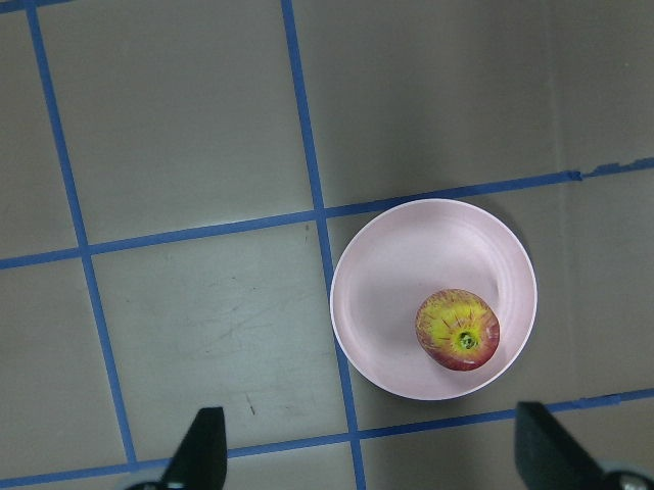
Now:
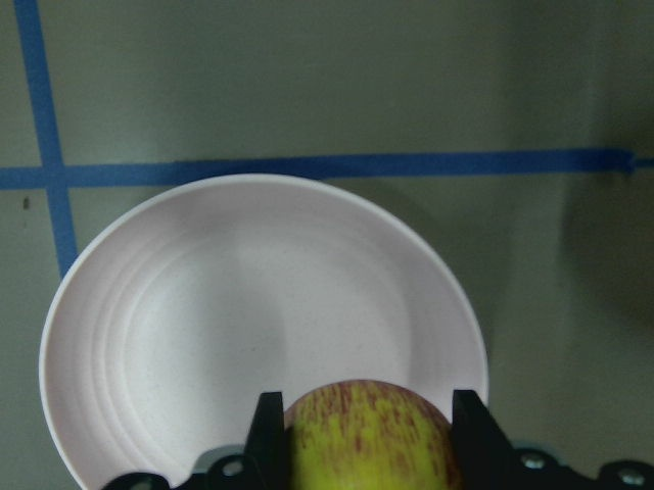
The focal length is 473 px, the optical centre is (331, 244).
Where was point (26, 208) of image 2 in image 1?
[307, 230]
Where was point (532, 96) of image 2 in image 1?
[533, 152]
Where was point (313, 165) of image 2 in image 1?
[439, 194]
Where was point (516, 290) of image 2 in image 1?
[539, 241]
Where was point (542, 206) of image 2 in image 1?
[545, 200]
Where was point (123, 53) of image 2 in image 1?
[352, 156]
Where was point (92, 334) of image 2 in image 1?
[344, 285]
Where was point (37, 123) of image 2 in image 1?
[313, 190]
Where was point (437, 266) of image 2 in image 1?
[504, 230]
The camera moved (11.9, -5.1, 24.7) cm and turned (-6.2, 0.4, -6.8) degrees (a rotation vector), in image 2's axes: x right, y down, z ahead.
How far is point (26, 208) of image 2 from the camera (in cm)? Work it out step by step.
Same point in image 1: (307, 230)
Lens distortion: small
With the camera's turn undone = (307, 230) rotated by (6.2, -0.4, 6.8) degrees = (308, 176)
Parallax in x = 308 − 26 = 282 px
Pixels from centre = 308 − 331 = -23 px
Depth = (focal length × move right − pixels from centre × move ahead) / parallax = (473 × 11.9 − (-23) × 24.7) / 282 = (5628.7 − (-568.1)) / 282 = 6196.8 / 282 = 22.0 cm
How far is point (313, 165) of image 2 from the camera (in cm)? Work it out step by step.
Same point in image 1: (439, 194)
Lens distortion: small
With the camera's turn undone = (439, 194) rotated by (6.2, -0.4, 6.8) degrees = (446, 155)
Parallax in x = 446 − 313 = 133 px
Pixels from centre = 446 − 331 = 115 px
Depth = (focal length × move right − pixels from centre × move ahead) / parallax = (473 × 11.9 − 115 × 24.7) / 133 = (5628.7 − 2840.5) / 133 = 2788.2 / 133 = 21.0 cm
